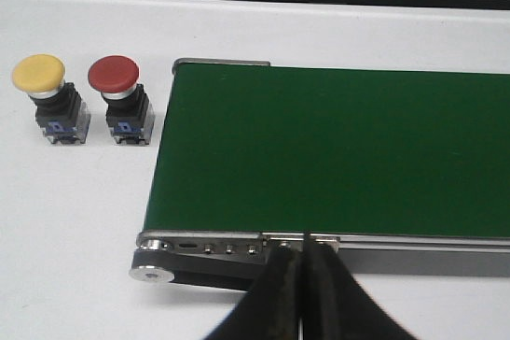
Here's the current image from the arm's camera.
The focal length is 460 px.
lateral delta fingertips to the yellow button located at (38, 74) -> The lateral offset of the yellow button located at (38, 74) from the gripper fingertips is 19.6 centimetres left.
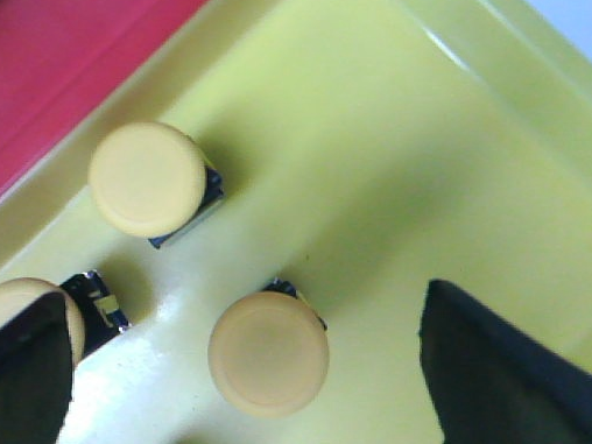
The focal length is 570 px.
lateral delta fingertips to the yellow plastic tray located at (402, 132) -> The lateral offset of the yellow plastic tray located at (402, 132) from the gripper fingertips is 7.0 centimetres right.
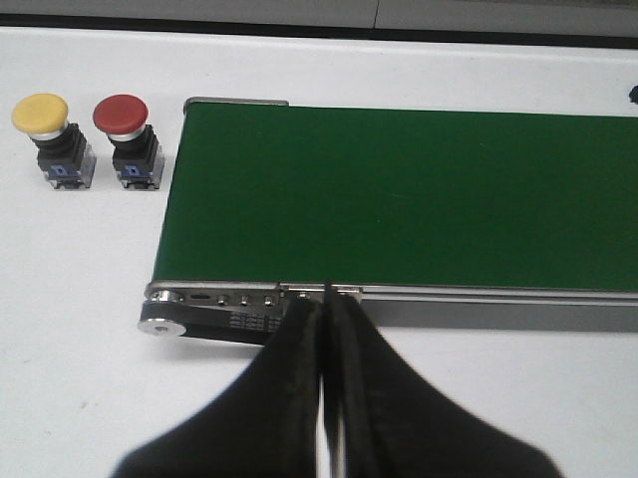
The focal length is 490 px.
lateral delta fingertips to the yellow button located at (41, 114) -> The lateral offset of the yellow button located at (41, 114) from the gripper fingertips is 19.6 centimetres left.
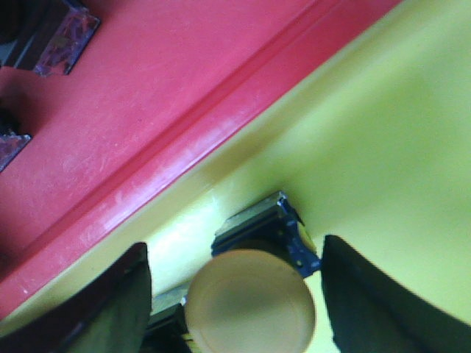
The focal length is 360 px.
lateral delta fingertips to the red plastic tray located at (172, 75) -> The lateral offset of the red plastic tray located at (172, 75) from the gripper fingertips is 3.0 centimetres left.
